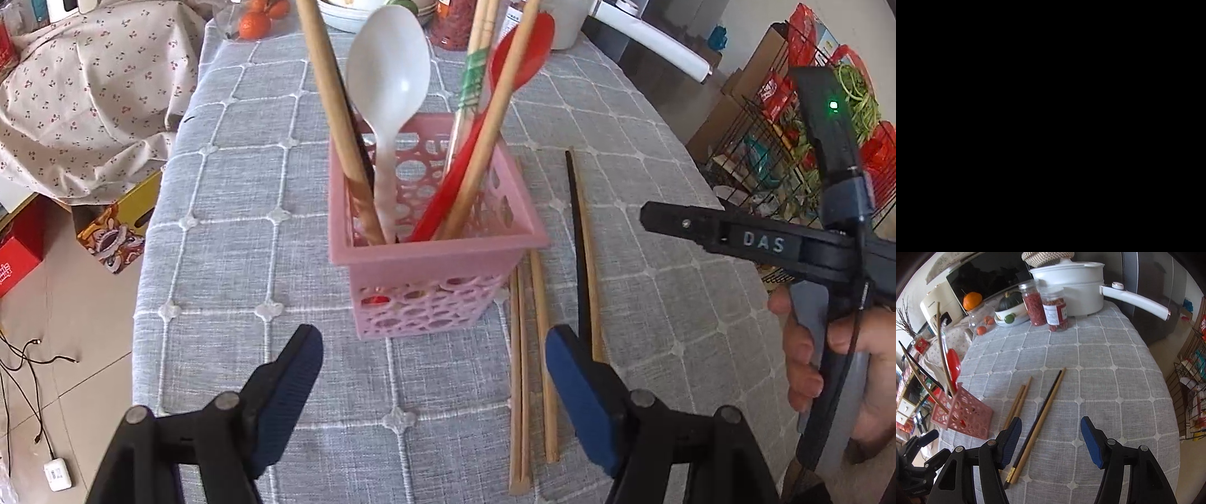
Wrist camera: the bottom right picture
| depth reading for the spot at (1079, 419) | 18 cm. |
| the spot at (1132, 305) range from camera | 29 cm. |
| the spot at (972, 320) vs the spot at (1058, 410) closest | The spot at (1058, 410). |
| the squash near (1009, 301) depth estimate | 30 cm. |
